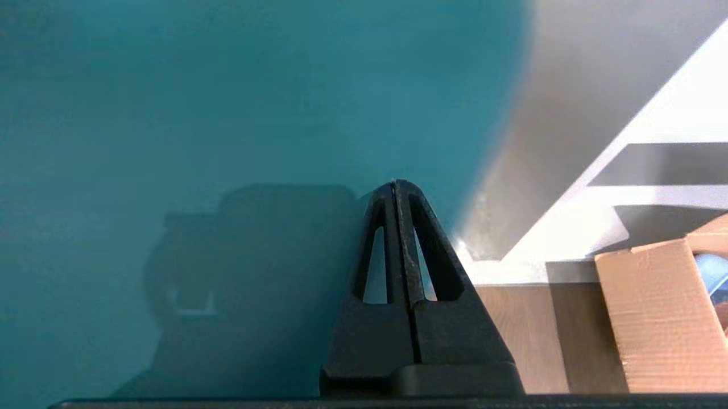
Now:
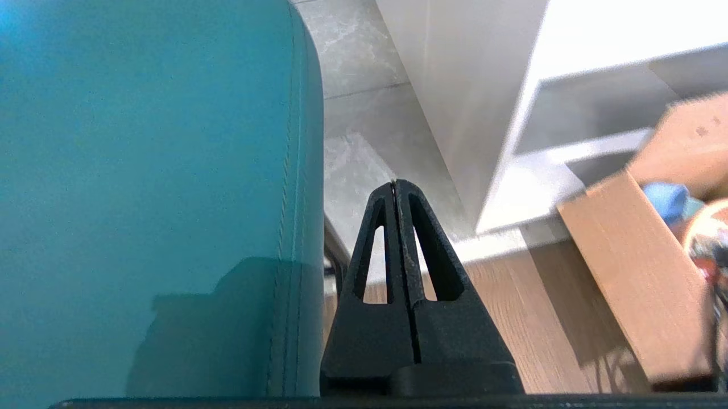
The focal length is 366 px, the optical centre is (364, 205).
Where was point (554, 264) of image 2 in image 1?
[573, 307]
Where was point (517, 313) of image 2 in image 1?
[523, 351]
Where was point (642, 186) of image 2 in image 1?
[696, 256]
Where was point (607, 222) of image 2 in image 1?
[643, 286]
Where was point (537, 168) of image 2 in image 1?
[581, 207]
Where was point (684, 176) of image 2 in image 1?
out of view
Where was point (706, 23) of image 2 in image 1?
out of view
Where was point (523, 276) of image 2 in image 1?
[538, 313]
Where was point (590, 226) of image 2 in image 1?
[622, 285]
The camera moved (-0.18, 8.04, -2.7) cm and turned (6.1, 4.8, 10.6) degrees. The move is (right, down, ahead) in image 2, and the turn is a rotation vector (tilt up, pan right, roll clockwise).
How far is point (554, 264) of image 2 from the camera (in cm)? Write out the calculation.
Match in image 1: (573, 307)
Lens distortion: small
With the camera's turn undone = (573, 307) rotated by (-6.1, -4.8, -10.6) degrees = (558, 307)
Shift in y = 307 − 264 = 43 px
Pixels from centre = 307 − 205 = 102 px
Depth = (focal length × move down − pixels from centre × move ahead) ÷ shift = (366 × 8.04 − 102 × (-2.7)) ÷ 43 = (2942.64 − (-275.4)) ÷ 43 = 3218.04 ÷ 43 = 74.8 cm
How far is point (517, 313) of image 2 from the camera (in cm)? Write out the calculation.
Match in image 1: (523, 351)
Lens distortion: small
With the camera's turn undone = (523, 351) rotated by (-6.1, -4.8, -10.6) degrees = (522, 362)
Shift in y = 362 − 313 = 49 px
Pixels from centre = 362 − 205 = 157 px
Depth = (focal length × move down − pixels from centre × move ahead) ÷ shift = (366 × 8.04 − 157 × (-2.7)) ÷ 49 = (2942.64 − (-423.9)) ÷ 49 = 3366.54 ÷ 49 = 68.7 cm
